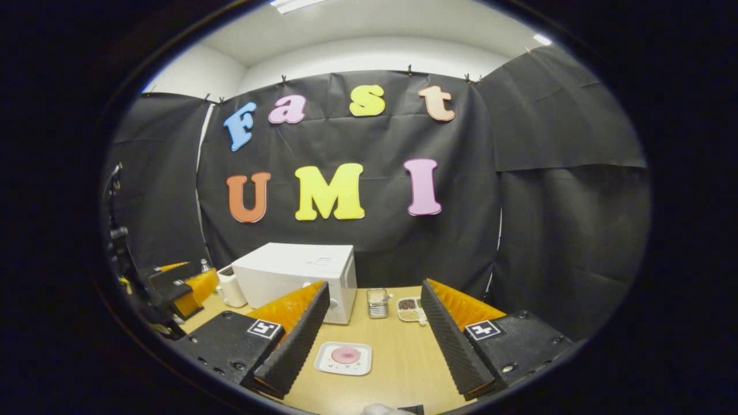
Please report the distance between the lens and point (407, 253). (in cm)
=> 91.0 cm
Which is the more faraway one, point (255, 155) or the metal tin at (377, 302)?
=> Point (255, 155)
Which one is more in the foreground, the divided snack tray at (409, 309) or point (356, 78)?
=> The divided snack tray at (409, 309)
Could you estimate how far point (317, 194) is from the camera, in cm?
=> 92.5 cm
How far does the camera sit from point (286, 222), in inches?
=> 35.6 in
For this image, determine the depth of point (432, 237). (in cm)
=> 90.1 cm
